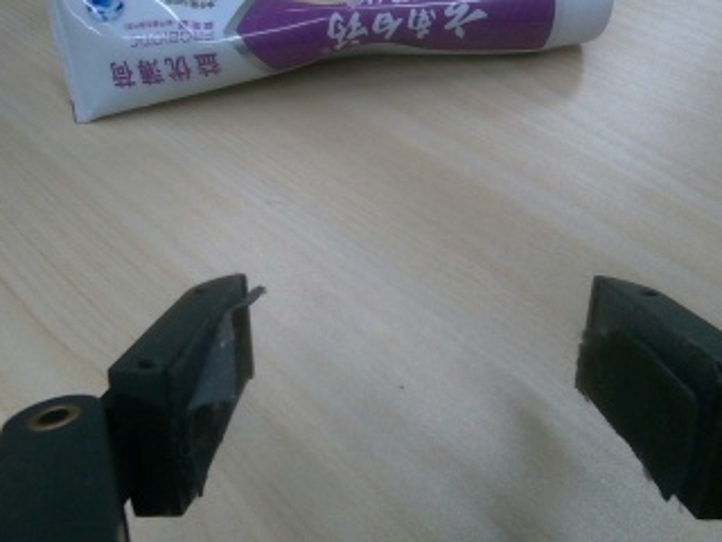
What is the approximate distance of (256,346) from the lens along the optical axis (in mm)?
135

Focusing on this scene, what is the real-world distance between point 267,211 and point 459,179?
2.51 inches

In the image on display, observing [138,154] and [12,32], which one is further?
[12,32]

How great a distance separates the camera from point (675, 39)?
0.639ft

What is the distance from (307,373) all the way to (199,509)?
0.04 metres

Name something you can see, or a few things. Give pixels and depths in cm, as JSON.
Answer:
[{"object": "toothpaste tube", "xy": [323, 35], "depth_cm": 16.4}]

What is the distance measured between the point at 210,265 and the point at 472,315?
7.9 centimetres

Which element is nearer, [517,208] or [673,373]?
[673,373]

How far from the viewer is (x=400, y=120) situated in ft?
0.58

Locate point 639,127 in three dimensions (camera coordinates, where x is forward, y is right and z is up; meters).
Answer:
(0.171, 0.099, 0.051)

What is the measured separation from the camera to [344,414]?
12.5cm

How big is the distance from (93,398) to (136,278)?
0.09m

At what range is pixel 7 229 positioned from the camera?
6.32 inches

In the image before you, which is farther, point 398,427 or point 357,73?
point 357,73

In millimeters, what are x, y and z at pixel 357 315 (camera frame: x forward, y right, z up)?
(139, -1, -12)

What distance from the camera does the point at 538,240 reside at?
14.9cm

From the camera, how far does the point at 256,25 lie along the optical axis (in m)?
0.16

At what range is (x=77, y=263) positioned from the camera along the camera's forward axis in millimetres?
152
